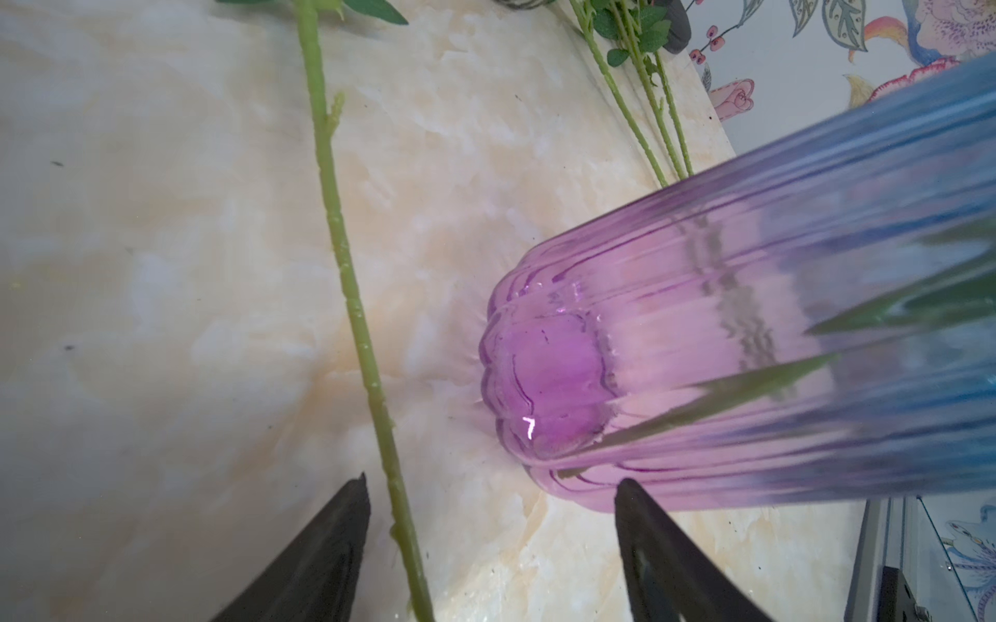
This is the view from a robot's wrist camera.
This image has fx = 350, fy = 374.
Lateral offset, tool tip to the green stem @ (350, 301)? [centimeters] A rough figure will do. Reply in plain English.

The left/right displacement of the green stem @ (350, 301) relative to the tool tip is 5 cm left.

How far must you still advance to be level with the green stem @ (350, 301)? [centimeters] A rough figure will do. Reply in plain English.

The fingertips would come level with the green stem @ (350, 301) after a forward move of 5 cm.

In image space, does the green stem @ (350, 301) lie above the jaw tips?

Yes.

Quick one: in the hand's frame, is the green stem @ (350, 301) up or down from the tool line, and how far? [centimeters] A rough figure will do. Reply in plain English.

For the arm to point straight at the green stem @ (350, 301), its up/down shift in the gripper's own frame is 3 cm up.

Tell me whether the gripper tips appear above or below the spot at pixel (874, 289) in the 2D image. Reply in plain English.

The gripper tips appear below the spot at pixel (874, 289) in the 2D image.

